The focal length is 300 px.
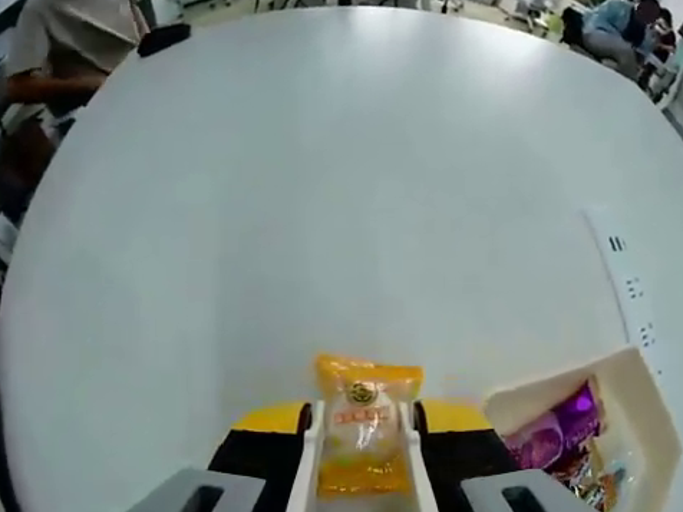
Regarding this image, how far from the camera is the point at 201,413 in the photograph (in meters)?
0.134

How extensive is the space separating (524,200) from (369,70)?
202mm

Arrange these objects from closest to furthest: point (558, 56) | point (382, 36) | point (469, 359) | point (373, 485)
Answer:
point (373, 485) < point (469, 359) < point (382, 36) < point (558, 56)

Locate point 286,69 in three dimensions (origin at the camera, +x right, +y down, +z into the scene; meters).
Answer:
(-0.062, -0.198, 0.275)

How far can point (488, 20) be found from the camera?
2.378m

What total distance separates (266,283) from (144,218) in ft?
0.378

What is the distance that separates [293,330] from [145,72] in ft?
1.402

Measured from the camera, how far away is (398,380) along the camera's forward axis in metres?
0.136

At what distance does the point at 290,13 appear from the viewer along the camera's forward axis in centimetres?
37.6

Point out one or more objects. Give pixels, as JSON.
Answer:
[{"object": "white power strip", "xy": [627, 291]}, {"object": "cream container", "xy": [644, 400]}]

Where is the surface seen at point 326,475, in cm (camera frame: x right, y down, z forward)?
(-0.8, 9.1, 10.2)

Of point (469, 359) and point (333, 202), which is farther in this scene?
point (333, 202)

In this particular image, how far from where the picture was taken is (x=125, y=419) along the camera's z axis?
12.8cm

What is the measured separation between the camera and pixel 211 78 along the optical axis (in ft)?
0.907

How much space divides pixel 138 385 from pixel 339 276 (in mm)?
140

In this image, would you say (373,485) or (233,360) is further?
(233,360)

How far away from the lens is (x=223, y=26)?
366 millimetres

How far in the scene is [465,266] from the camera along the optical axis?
0.173m
